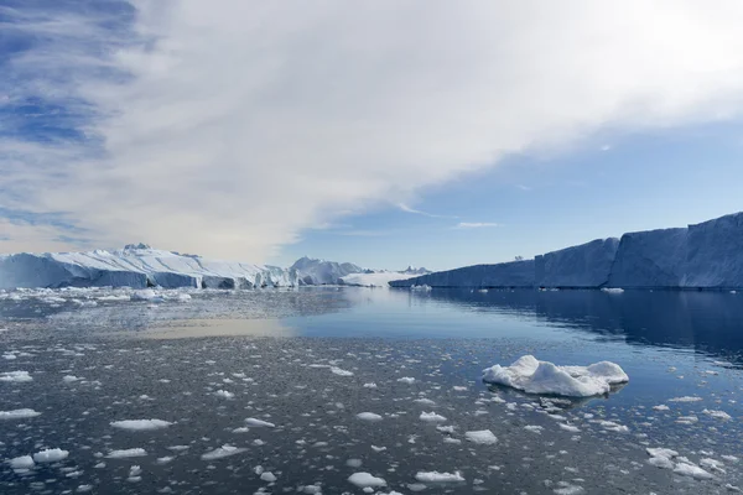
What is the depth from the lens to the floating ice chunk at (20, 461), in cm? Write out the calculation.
Edges: (9, 464), (33, 460)
Real size parallel to the image plane ≈ 29.3 cm
Size in the image = √((33 − 9)² + (464 − 460)²) = 24 px
Focal length ≈ 470 px
Depth = focal length × real size / size in the image = 470 × 29.3 / 24 = 573.8 cm
